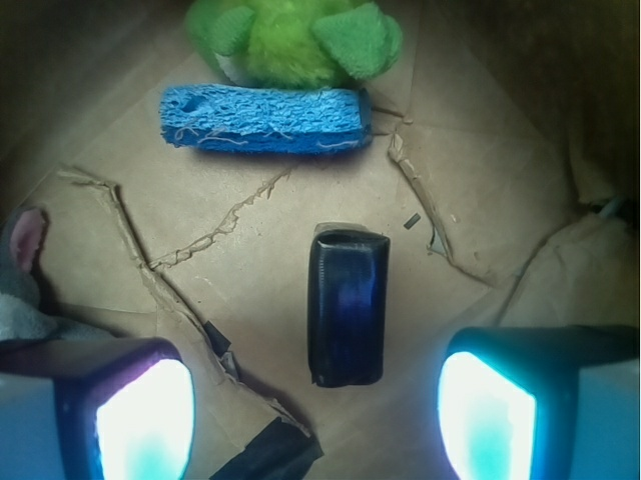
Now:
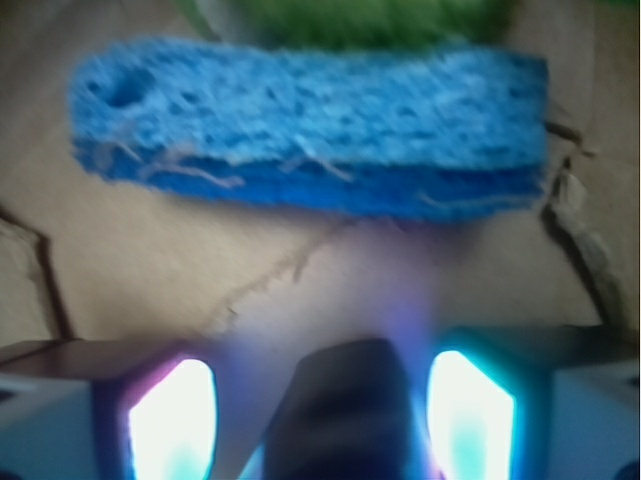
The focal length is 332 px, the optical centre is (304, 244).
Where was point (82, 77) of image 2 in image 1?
[168, 98]
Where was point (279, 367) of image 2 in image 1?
[263, 242]
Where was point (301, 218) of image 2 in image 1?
[269, 164]
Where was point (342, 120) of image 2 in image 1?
[286, 116]
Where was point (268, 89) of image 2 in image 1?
[257, 104]
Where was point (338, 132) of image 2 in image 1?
[285, 120]
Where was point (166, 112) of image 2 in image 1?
[212, 114]
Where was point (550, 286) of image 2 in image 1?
[393, 189]
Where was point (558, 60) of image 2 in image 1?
[392, 76]
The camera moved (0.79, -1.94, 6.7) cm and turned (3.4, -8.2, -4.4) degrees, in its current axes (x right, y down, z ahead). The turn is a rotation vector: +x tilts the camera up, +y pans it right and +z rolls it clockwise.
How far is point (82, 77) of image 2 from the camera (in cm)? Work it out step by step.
Same point in image 1: (168, 98)
Lens distortion: too large to triangulate
Depth by eye ≈ 4.7 cm
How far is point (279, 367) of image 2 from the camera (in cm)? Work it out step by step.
Same point in image 1: (263, 242)
Lens distortion: small
Without the rotation = (263, 242) rotated by (-3.4, 8.2, 4.4) degrees = (310, 260)
Parallax in y = 260 - 367 = -107 px
Pixels from centre = 260 - 244 = 16 px
Depth = (focal length × move down - pixels from centre × move ahead) / parallax = (332 × (-1.94) - 16 × 6.7) / (-107) = (-644.08 - 107.2) / (-107) = -751.28 / (-107) = 7.0 cm
